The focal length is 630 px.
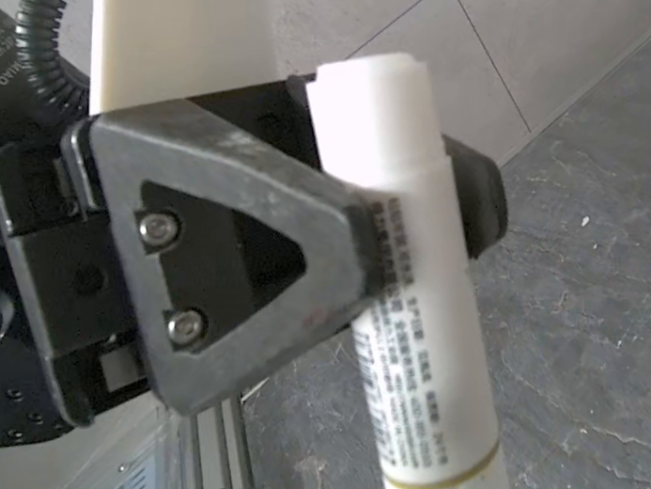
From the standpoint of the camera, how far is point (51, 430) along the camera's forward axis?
0.283 m

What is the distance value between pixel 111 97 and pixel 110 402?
2.70 inches

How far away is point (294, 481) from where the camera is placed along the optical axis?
1.991ft

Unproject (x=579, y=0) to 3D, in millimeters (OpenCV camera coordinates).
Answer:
(307, -280, 704)

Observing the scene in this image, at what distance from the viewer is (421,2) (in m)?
0.672

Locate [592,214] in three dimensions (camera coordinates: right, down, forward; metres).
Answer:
(0.248, -0.023, 0.553)

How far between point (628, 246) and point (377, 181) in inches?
18.29

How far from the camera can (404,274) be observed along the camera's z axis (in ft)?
0.376

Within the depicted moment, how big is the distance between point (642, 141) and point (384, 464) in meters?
0.545

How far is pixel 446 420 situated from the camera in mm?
122

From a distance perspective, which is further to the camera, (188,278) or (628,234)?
(628,234)

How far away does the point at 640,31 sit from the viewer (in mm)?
740

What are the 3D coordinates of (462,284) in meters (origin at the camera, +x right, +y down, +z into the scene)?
(0.026, 0.007, 0.119)

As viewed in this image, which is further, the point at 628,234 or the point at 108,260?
the point at 628,234

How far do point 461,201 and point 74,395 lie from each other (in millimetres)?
102

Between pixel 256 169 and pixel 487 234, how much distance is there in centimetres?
4.5

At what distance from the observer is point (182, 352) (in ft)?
0.510

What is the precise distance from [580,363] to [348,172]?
0.421 metres

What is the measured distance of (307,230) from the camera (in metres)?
0.113

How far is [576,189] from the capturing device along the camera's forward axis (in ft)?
1.930
